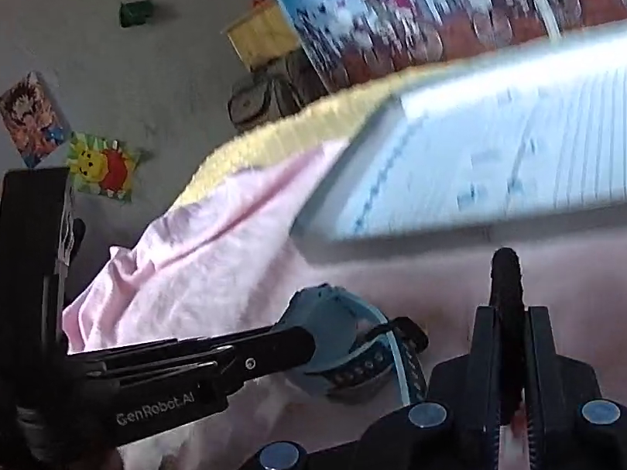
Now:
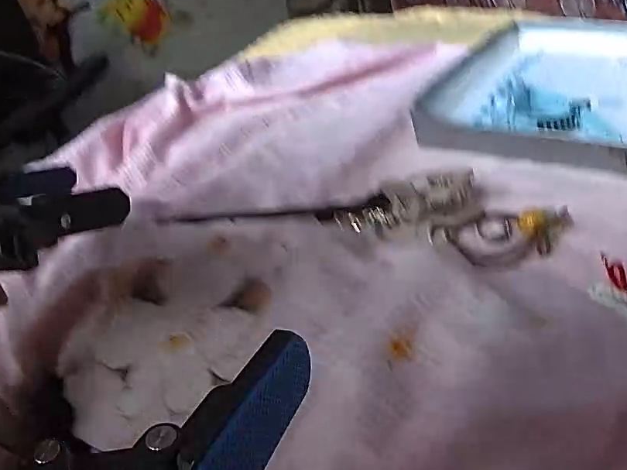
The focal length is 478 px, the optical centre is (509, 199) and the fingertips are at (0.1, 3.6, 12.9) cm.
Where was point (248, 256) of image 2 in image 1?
[165, 432]
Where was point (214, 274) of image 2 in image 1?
[145, 454]
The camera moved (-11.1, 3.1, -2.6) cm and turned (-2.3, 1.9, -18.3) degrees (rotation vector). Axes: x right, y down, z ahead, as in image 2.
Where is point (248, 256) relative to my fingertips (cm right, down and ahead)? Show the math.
In image 1: (165, 432)
Lens distortion: too large to triangulate
Depth ≈ 23.3 cm
Right of the camera ≈ -14.4 cm
Down from the camera ≈ 3.2 cm
Offset = (right, down, depth) - fingertips = (-14.4, 3.2, 23.3) - (0.1, 3.6, 12.9) = (-14.5, -0.4, 10.4) cm
Would the fingertips close on that exact spot? no
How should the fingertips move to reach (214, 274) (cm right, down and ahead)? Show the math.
In image 1: (145, 454)
Lens distortion: too large to triangulate
Depth ≈ 21.9 cm
Right of the camera ≈ -15.9 cm
Down from the camera ≈ 4.1 cm
Offset = (right, down, depth) - fingertips = (-15.9, 4.1, 21.9) - (0.1, 3.6, 12.9) = (-16.0, 0.5, 9.0) cm
Would the fingertips close on that exact spot? no
